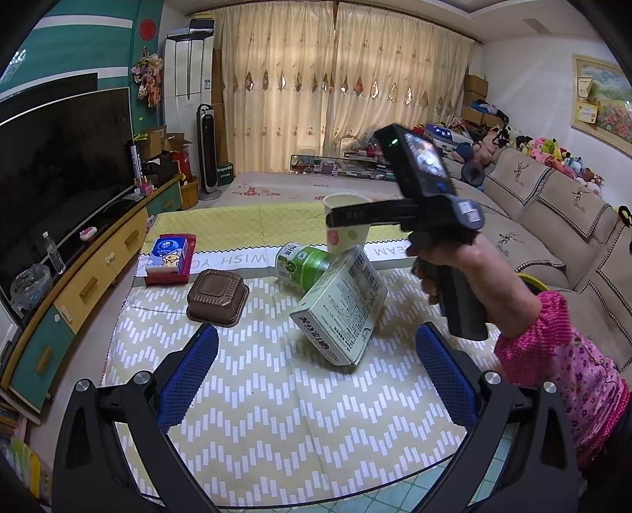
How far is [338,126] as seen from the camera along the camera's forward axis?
2560 mm

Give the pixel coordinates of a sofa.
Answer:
(552, 221)

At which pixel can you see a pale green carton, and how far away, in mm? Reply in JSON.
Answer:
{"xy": [341, 312], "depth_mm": 225}

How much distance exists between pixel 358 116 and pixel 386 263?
2690mm

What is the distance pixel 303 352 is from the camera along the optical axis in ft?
0.783

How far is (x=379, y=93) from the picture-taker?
221.5 cm

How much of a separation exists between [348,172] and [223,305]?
241.6cm

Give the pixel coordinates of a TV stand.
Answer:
(99,272)

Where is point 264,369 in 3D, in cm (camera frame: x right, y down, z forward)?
(-4.9, 10.7, 21.9)

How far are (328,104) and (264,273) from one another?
8.989 feet

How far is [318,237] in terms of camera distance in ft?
1.348

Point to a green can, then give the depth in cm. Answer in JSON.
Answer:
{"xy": [304, 264], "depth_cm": 28.7}

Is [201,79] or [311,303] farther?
[201,79]

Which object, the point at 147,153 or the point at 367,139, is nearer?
the point at 147,153

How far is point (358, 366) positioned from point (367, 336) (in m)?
0.033

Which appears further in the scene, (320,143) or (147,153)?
(320,143)

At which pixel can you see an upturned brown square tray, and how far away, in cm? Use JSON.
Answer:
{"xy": [217, 298], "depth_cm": 25.3}

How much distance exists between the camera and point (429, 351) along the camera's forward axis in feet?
0.302

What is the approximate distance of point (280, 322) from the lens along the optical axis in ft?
0.879

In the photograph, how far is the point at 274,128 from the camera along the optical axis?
97.79 inches

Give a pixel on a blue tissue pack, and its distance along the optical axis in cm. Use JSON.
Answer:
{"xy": [170, 253], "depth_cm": 30.8}

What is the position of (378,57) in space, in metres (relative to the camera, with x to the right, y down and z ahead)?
(0.719, -2.269, 1.918)

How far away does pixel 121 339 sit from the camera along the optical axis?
0.692 feet
